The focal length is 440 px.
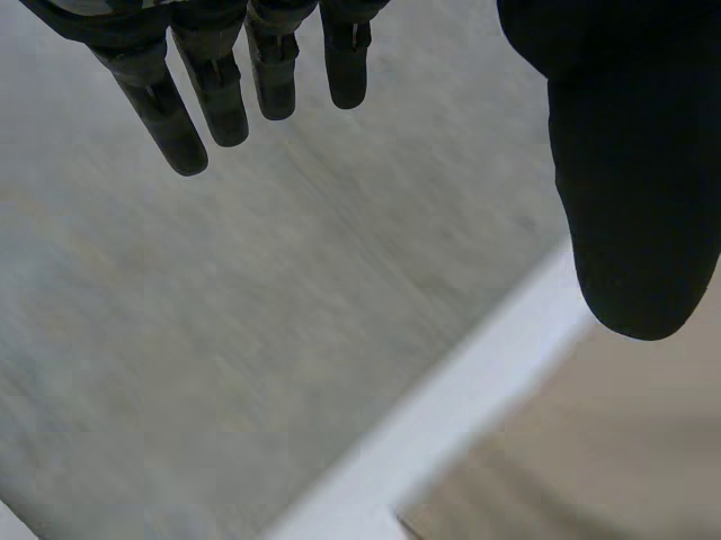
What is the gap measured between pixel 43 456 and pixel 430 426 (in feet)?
1.622

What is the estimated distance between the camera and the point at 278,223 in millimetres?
630

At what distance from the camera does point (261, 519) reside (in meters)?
0.600

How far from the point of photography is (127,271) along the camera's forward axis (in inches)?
23.30

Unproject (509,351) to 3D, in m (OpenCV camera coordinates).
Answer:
(0.179, 0.094, 0.533)

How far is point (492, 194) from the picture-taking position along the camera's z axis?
0.690 meters

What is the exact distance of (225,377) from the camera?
60.4 cm

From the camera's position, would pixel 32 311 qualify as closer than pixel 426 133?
Yes

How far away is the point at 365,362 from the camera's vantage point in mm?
638

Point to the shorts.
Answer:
(608, 461)

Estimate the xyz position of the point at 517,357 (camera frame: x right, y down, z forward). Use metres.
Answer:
(0.179, 0.096, 0.507)

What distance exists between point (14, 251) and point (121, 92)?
0.254 m

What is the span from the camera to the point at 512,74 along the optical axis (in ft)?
2.325

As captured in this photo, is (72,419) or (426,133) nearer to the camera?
(72,419)

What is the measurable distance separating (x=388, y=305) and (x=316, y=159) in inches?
9.39

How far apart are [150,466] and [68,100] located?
506 mm

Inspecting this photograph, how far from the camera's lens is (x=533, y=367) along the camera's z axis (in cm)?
46.3
